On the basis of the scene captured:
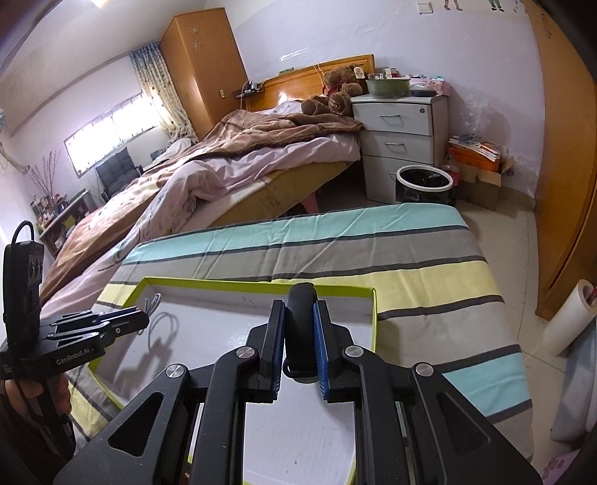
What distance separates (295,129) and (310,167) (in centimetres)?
23.8

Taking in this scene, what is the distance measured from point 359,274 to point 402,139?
36.69 inches

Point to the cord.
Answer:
[153,301]

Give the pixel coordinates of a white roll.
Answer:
(571, 317)

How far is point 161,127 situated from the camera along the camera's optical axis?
213.9 centimetres

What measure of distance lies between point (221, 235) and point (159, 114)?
9.199 feet

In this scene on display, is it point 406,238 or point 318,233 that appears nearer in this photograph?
point 406,238

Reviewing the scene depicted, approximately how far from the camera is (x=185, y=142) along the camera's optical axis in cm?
219.4

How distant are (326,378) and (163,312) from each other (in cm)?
24.6

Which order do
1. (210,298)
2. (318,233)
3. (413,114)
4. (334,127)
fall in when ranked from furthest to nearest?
(334,127), (413,114), (318,233), (210,298)

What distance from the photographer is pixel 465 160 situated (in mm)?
860

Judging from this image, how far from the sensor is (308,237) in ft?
0.903

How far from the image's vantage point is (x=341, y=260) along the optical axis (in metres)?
0.235

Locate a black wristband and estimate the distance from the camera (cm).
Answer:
(299,328), 11.5 cm

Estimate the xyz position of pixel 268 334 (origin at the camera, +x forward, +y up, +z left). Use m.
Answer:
(0.088, -0.034, 0.011)

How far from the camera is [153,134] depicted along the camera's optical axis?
2121 mm

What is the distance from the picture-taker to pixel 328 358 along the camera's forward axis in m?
0.071

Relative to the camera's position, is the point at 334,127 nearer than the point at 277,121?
Yes

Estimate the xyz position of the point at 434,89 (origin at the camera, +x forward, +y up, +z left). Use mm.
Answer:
(745, 767, -656)

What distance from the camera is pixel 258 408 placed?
13.9 centimetres
